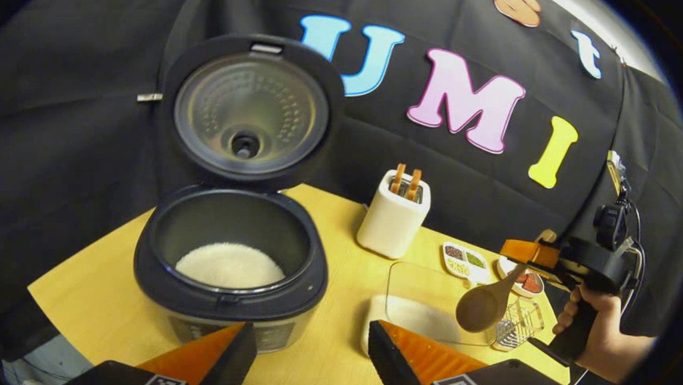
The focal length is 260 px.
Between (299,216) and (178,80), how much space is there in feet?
0.856

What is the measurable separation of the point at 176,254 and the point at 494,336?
607mm

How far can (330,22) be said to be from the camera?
650 millimetres

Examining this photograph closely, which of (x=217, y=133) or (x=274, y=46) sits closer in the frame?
(x=274, y=46)

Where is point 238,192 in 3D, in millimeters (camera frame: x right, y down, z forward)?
(-151, -1, 356)

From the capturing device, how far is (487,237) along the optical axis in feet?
2.788

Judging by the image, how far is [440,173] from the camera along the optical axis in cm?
79.4

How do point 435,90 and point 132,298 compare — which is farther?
point 435,90

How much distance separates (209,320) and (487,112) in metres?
0.894

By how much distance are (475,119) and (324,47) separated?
0.532m

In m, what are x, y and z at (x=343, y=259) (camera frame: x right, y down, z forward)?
(0.005, 0.163, 0.533)

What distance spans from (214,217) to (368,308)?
30.2 centimetres

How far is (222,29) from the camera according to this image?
0.662m

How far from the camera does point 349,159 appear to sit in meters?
0.813

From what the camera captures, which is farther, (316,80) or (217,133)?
(217,133)

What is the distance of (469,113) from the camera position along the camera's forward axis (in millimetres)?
710

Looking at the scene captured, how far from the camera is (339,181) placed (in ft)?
2.765

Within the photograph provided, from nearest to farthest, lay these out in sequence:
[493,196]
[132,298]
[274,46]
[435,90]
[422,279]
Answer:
[274,46] → [132,298] → [422,279] → [435,90] → [493,196]

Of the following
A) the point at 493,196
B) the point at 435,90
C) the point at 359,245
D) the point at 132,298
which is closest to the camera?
the point at 132,298

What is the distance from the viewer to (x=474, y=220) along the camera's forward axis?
83.4 cm

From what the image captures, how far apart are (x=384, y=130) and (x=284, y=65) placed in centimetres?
55.3

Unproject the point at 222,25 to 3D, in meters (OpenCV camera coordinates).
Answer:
(-0.391, -0.691, 0.655)

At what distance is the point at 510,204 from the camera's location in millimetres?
796
